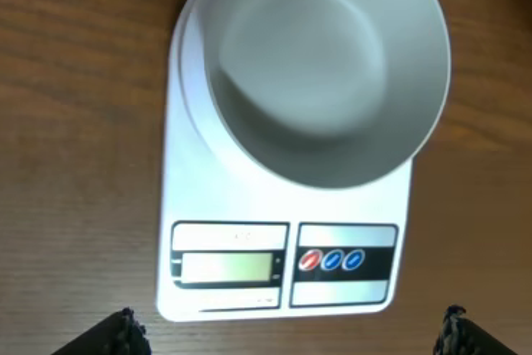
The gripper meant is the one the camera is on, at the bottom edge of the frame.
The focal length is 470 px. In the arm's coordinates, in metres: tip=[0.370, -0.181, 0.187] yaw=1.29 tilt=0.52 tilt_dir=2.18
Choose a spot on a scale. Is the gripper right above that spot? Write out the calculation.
Scale: pixel (282, 249)
Where the gripper would land: (186, 222)
Error right in the image ≈ 0.057 m
Error up in the image ≈ -0.019 m
Image right, in the arm's axes = (cos(yaw), sin(yaw)) = (cos(1.29), sin(1.29)) = (0.277, 0.961)
Image up, in the arm's axes = (-sin(yaw), cos(yaw)) = (-0.961, 0.277)
Move = error right × image right + error up × image up = 0.057 × (0.277, 0.961) + (-0.019) × (-0.961, 0.277) = (0.034, 0.050) m
New position = tip + move = (0.370, -0.181) + (0.034, 0.050) = (0.404, -0.131) m
Length of the move = √(0.034² + 0.050²) = 0.060 m
Lined up (within 0.02 m)? 0.060 ≥ 0.02, so no
